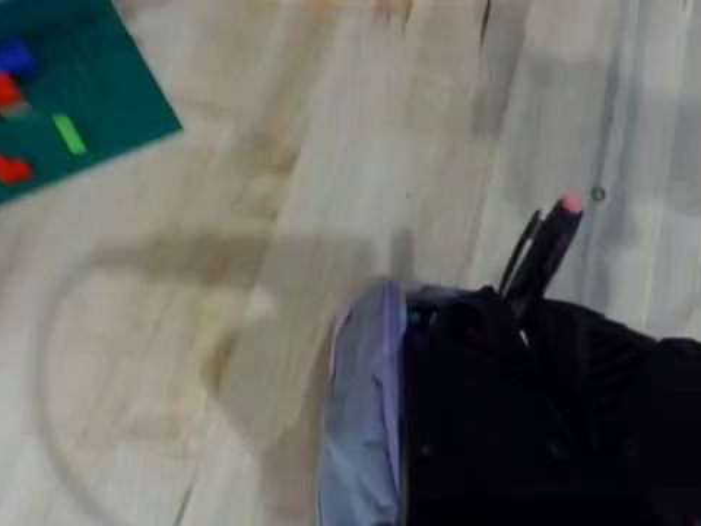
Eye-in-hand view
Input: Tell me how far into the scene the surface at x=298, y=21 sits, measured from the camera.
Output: Maybe 38.6 cm.
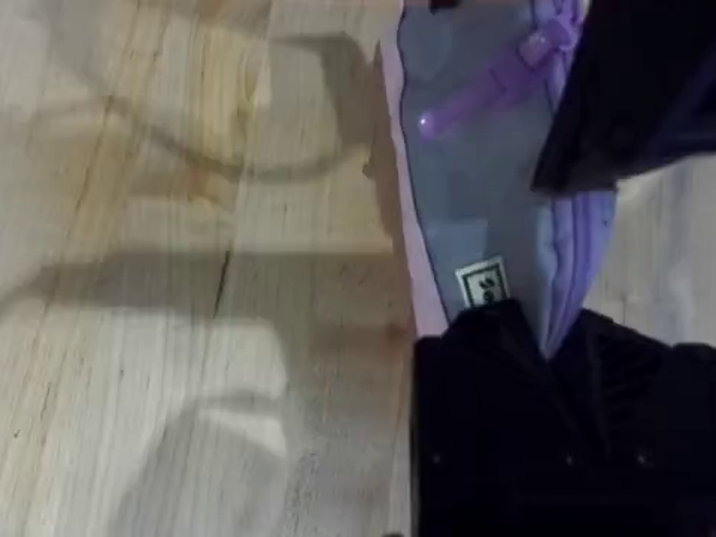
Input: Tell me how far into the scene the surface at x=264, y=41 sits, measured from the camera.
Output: Maybe 27.7 cm.
